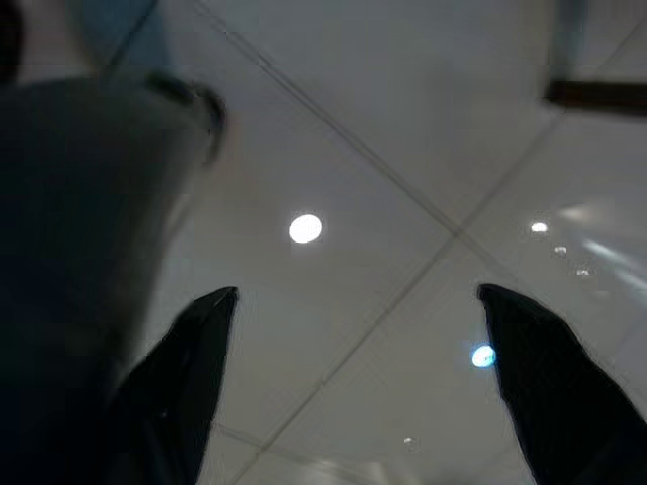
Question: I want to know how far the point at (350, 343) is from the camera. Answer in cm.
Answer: 72.0 cm.

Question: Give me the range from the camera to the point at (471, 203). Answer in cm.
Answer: 67.2 cm.

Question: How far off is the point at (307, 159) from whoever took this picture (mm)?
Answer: 589 mm.

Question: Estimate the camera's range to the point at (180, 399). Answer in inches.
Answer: 2.8 in.

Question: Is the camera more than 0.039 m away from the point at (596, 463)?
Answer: Yes.

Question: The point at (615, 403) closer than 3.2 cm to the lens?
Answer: No.

